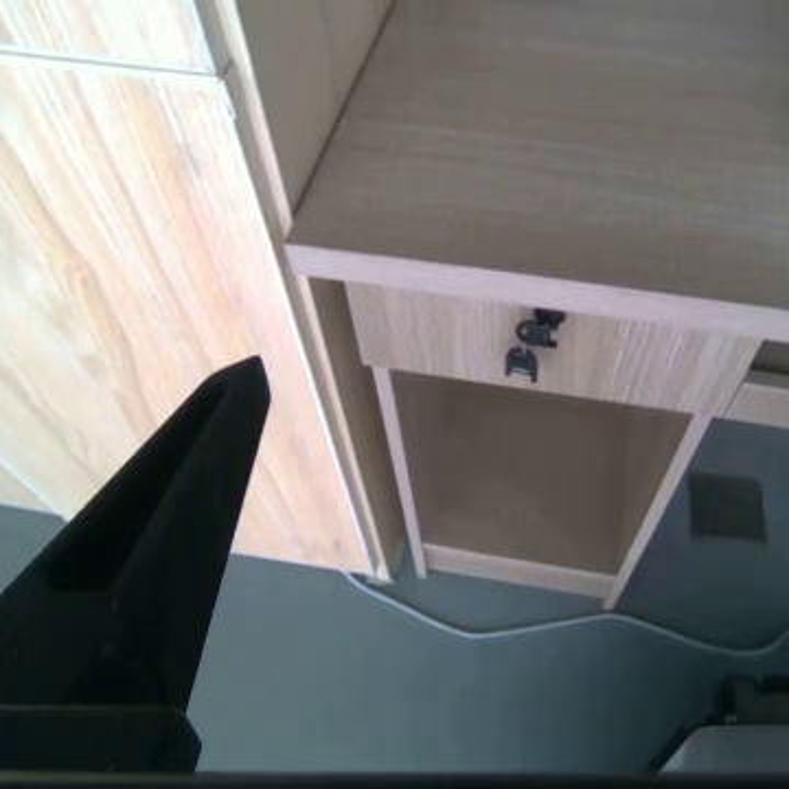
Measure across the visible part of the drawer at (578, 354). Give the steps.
Physical size ≈ 27.3 cm
Edges: (355, 324), (720, 374)
Apparent size = √((720 - 355)² + (374 - 324)²) = 368 px
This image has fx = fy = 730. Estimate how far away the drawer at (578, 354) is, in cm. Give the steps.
Depth = focal length × physical size / apparent size = 730 × 27.3 / 368 = 54.2 cm
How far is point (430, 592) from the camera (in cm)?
108.1
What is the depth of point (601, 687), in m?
1.009
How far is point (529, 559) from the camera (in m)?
0.970
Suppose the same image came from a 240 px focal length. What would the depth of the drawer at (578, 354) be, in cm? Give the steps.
Depth = focal length × physical size / apparent size = 240 × 27.3 / 368 = 17.8 cm
